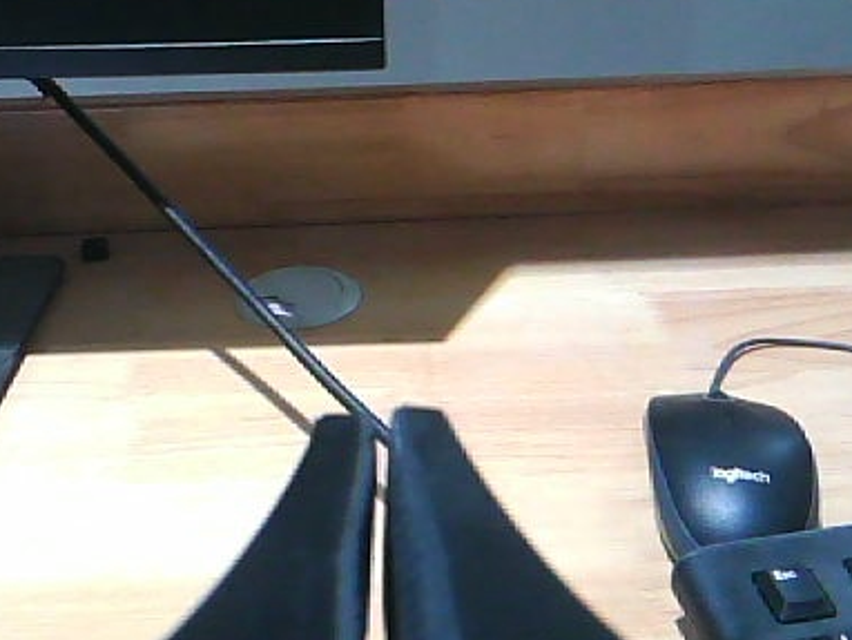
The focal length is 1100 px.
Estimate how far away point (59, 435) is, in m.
0.479
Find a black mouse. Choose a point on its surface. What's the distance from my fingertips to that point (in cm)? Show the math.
Where the fingertips would meet: pixel (381, 487), depth ≈ 12.0 cm
Black mouse: pixel (730, 458), depth ≈ 40.3 cm
Forward = object depth - fingertip depth = 40.3 - 12.0 = 28.3 cm
Right of the fingertips ≈ 12.7 cm
Down from the fingertips ≈ 6.0 cm
Total distance = √(forward² + right² + down²) = √(28.3² + 12.7² + 6.0²) = 31.6 cm
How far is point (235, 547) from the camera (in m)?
0.415
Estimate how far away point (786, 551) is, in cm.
36.1
